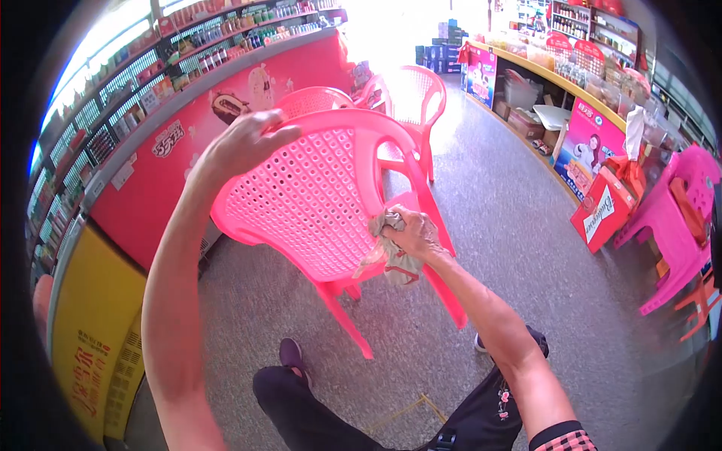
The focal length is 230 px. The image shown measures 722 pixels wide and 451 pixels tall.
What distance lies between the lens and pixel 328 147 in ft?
1.029

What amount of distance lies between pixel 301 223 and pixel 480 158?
141.8 centimetres

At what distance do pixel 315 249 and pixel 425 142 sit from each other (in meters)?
0.660

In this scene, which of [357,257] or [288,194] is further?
[357,257]

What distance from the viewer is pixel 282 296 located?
3.189 ft

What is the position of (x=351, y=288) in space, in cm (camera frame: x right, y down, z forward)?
(-10.8, 21.4, 91.3)

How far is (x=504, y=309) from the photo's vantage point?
28.2 cm

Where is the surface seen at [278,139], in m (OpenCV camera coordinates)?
(-0.113, -0.108, 0.228)

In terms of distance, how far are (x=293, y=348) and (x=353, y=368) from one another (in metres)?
0.239

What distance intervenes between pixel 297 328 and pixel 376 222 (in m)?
0.711

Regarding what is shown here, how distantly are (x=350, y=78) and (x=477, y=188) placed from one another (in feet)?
3.934

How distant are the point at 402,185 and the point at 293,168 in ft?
3.601

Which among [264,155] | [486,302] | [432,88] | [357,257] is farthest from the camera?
[432,88]

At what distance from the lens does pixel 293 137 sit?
0.802 feet

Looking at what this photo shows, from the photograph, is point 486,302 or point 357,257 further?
point 357,257

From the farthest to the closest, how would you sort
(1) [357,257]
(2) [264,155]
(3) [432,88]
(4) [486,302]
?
(3) [432,88], (1) [357,257], (4) [486,302], (2) [264,155]

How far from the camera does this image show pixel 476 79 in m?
1.868

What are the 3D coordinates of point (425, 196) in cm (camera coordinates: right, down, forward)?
(14.3, -11.9, 68.8)

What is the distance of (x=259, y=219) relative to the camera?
377 millimetres

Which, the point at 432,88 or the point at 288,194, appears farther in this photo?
the point at 432,88

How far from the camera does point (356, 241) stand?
0.439 meters

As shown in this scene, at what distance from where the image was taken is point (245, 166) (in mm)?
206

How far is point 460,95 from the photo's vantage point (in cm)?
229.9
